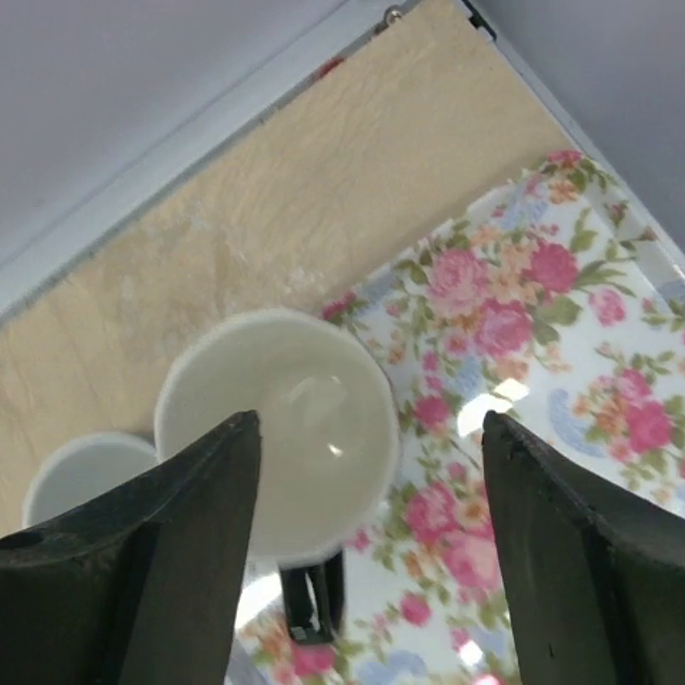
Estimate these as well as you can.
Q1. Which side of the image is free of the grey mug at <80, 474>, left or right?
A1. right

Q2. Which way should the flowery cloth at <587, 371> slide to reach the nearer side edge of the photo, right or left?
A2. right

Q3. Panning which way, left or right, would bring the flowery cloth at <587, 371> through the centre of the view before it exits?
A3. right

